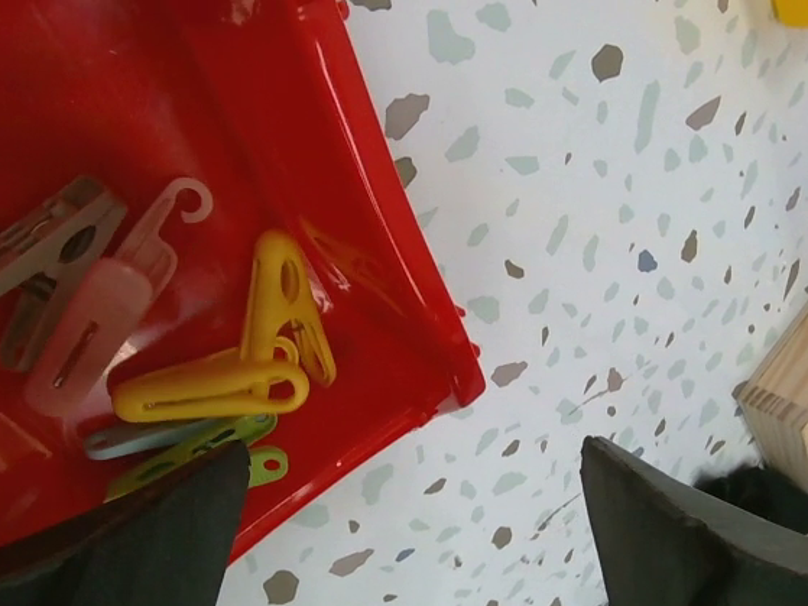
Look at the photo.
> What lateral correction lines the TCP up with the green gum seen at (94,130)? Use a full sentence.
I can't tell, because I don't see any green gum.
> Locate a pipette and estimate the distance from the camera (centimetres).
No pipette in view, so I can't say.
